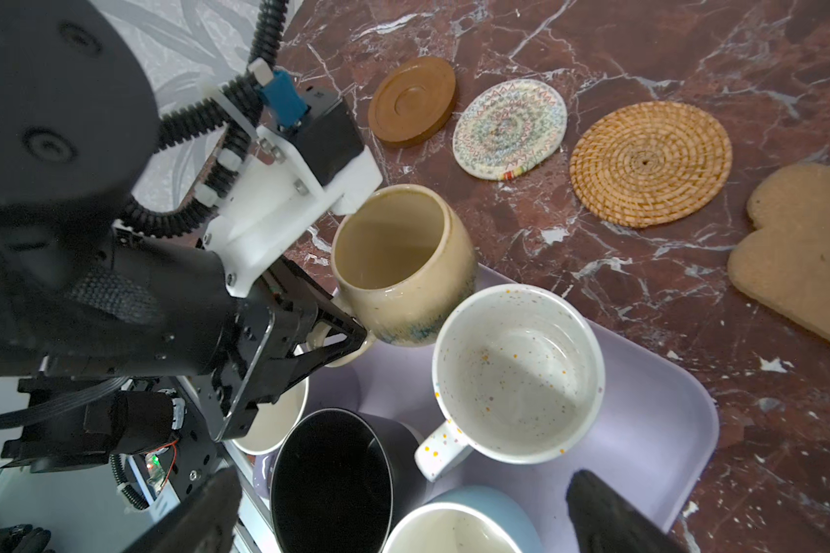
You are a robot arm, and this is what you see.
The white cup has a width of 8.7 centimeters.
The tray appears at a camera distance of 22.2 centimeters.
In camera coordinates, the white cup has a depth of 26.1 centimeters.
